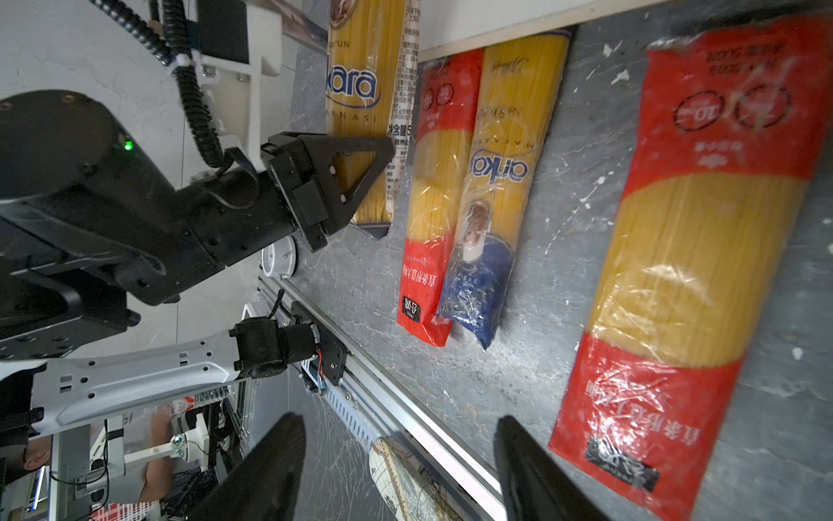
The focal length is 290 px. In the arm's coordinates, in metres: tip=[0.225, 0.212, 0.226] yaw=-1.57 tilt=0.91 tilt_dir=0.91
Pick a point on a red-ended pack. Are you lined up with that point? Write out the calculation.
Red-ended pack: at (684, 252)
Going straight down, the gripper lands at: (576, 331)
Offset right in the image ≈ 0.067 m
Offset up in the image ≈ 0.058 m
Image right, in the arm's axes = (cos(yaw), sin(yaw)) = (cos(-1.57), sin(-1.57)) = (0.001, -1.000)
Image up, in the arm's axes = (-sin(yaw), cos(yaw)) = (1.000, 0.001)
Move = offset right × image right + offset up × image up = 0.067 × (0.001, -1.000) + 0.058 × (1.000, 0.001) = (0.058, -0.067) m
New position = tip + move = (0.225, 0.212) + (0.058, -0.067) = (0.283, 0.145) m
Length of the move = √(0.058² + (-0.067)²) = 0.089 m
Lined up (within 0.02 m)? 0.089 ≥ 0.02, so no
